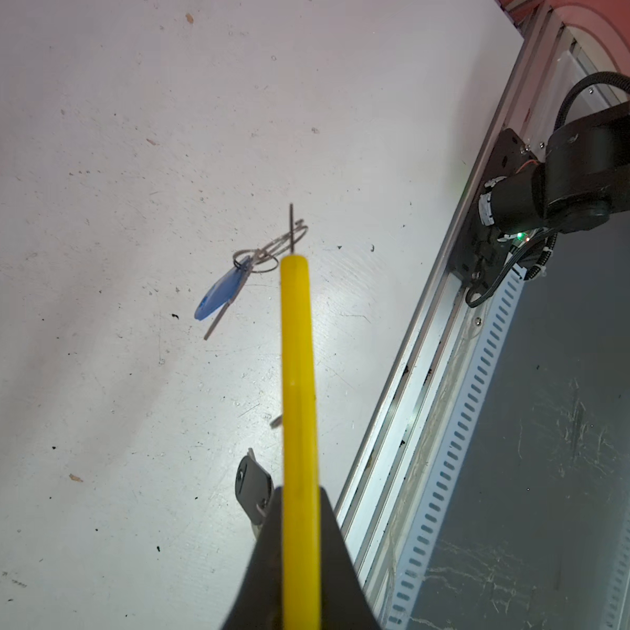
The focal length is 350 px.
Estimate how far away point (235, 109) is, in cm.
31.5
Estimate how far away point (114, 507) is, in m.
0.266
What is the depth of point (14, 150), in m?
0.251
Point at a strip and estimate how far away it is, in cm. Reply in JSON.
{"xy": [297, 382], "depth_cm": 6.5}
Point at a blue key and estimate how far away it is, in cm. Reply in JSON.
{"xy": [222, 292], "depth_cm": 29.8}
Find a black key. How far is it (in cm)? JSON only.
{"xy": [253, 485], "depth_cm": 30.9}
